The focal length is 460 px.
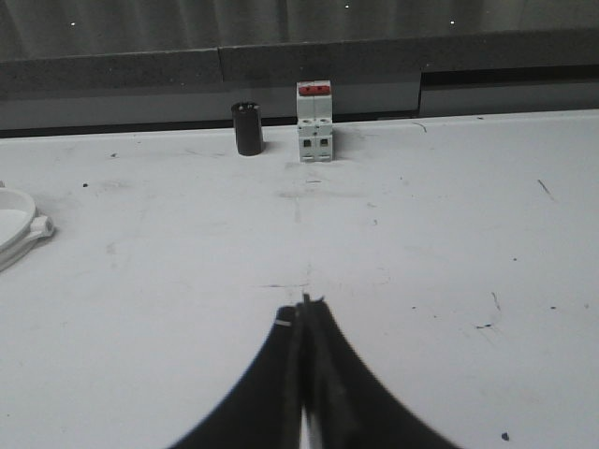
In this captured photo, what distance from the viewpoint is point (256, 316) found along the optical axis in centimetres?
32.0

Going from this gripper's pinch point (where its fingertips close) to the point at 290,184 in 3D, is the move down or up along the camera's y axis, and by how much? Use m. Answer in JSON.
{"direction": "up", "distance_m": 0.061}

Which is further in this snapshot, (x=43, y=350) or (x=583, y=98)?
(x=583, y=98)

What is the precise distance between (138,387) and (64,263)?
0.154 metres

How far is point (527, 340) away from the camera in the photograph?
29.0 centimetres

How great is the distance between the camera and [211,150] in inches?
20.99

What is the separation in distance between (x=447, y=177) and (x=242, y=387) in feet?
1.345

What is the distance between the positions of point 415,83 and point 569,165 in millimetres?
186

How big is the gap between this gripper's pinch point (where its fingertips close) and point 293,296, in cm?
21.9

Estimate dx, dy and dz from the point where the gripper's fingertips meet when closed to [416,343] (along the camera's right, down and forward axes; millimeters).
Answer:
(73, 50, 176)

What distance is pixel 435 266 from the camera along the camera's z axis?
0.350m

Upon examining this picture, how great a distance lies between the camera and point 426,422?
251 mm

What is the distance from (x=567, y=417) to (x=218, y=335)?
208mm

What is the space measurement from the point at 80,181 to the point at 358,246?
30.9 centimetres

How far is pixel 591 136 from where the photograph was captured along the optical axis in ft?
1.628

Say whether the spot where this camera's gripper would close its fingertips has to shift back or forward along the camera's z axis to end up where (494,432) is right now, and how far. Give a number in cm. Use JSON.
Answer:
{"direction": "forward", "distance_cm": 12.8}

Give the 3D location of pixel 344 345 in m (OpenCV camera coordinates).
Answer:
(0.010, 0.026, 0.091)

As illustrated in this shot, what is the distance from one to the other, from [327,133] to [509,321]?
25.3 cm

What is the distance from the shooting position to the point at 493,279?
0.335 meters

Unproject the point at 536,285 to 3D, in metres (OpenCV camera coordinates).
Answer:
(0.169, 0.051, 0.327)

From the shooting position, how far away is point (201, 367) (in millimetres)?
289

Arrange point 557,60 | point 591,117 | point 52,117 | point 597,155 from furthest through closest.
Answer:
point 52,117 → point 591,117 → point 557,60 → point 597,155

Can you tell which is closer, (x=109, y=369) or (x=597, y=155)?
(x=109, y=369)

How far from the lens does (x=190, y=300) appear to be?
338 mm

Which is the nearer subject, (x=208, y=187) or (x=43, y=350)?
(x=43, y=350)

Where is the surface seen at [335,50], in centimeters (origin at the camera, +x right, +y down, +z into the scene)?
(4.3, -18.0, 50.8)

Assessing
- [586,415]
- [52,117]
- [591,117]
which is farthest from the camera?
[52,117]
